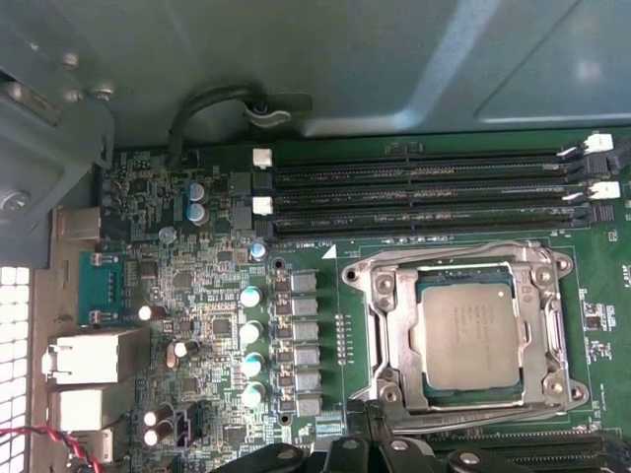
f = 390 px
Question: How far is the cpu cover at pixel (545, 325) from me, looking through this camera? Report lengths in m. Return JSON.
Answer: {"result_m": 0.164}

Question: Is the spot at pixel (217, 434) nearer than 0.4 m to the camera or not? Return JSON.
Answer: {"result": true}

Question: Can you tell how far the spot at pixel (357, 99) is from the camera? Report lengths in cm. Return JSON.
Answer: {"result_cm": 15.4}

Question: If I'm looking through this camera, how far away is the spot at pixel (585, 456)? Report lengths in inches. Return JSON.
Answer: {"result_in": 6.3}

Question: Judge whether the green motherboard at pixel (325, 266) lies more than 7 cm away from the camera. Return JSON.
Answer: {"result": true}

